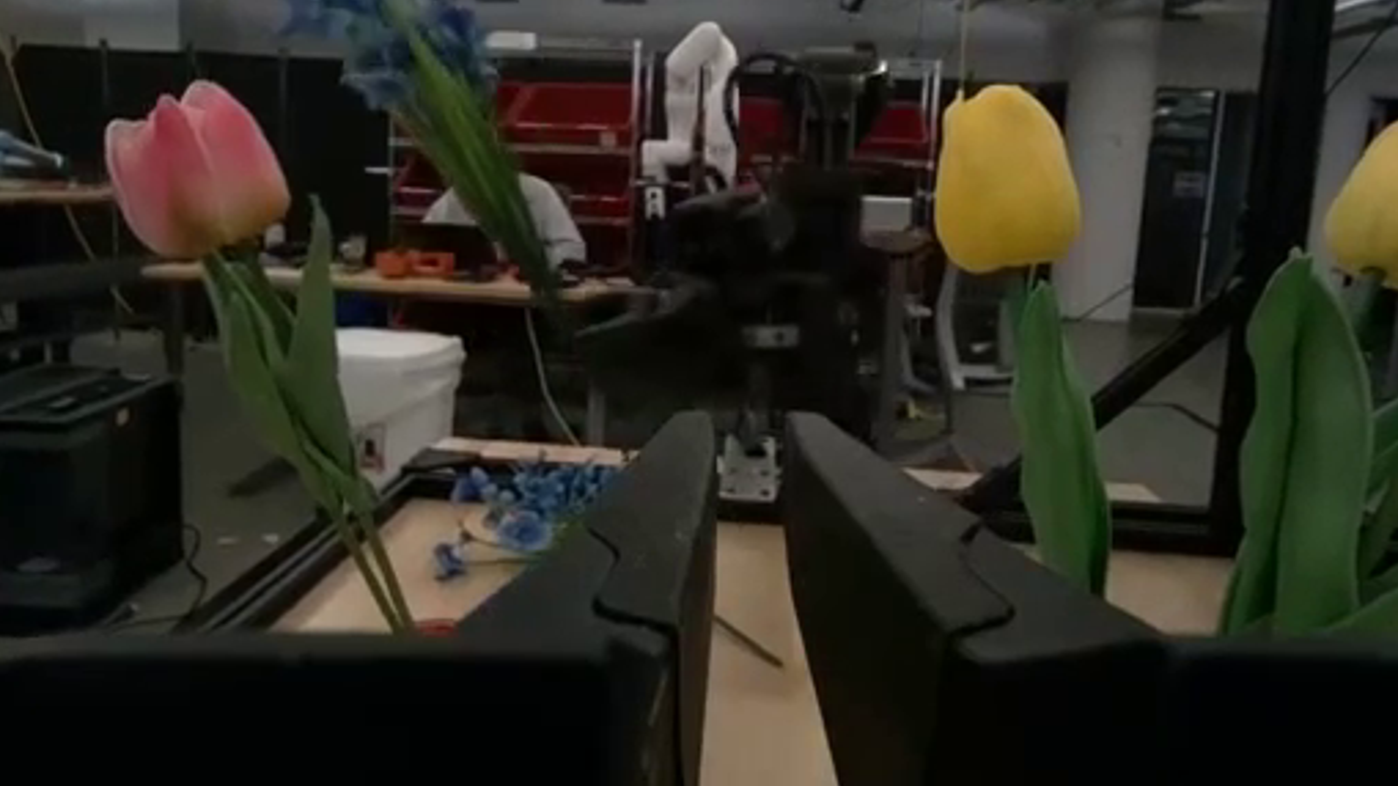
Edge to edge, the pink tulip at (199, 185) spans 0.050m.
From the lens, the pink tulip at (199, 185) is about 0.261m away.
